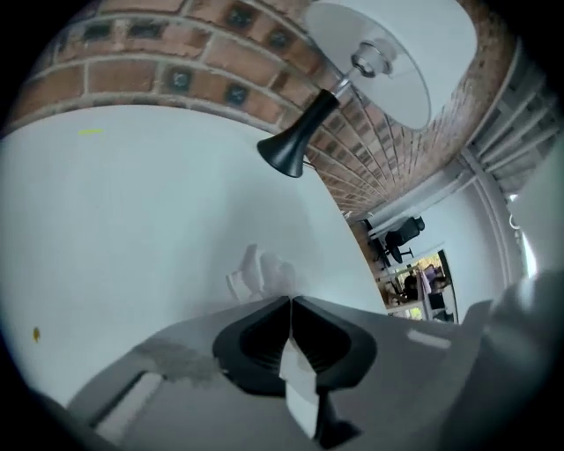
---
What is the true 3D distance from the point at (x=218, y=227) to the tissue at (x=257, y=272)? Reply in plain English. Around 0.049 meters, point to point.
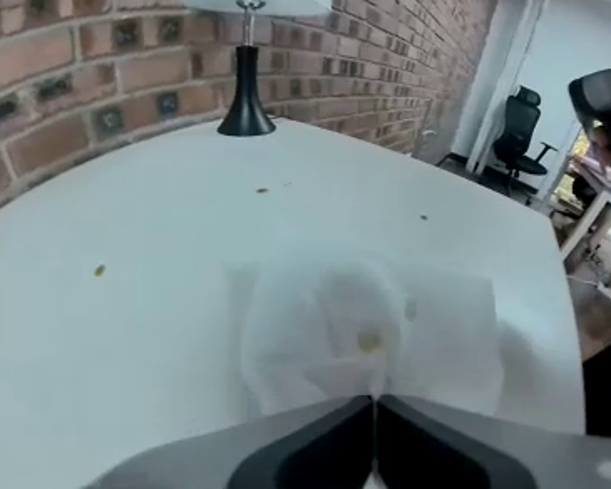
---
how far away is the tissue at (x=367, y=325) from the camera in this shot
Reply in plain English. That's 0.133 meters.
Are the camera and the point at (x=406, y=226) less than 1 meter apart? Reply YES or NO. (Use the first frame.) NO
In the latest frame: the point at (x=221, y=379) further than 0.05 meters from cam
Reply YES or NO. YES
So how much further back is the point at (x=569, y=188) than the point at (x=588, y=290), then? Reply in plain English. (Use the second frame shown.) 0.588 meters more distance.
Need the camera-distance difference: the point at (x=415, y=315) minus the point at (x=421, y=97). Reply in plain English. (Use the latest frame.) -1.107 meters, approximately.
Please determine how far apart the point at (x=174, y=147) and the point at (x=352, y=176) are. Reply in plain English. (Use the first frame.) That's roughly 0.716 meters.
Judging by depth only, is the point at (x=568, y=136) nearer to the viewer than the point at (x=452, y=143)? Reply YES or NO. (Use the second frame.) YES
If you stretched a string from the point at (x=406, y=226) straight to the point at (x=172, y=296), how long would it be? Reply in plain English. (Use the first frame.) Approximately 3.033 meters.
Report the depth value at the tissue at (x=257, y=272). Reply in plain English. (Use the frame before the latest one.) Depth: 0.104 meters.
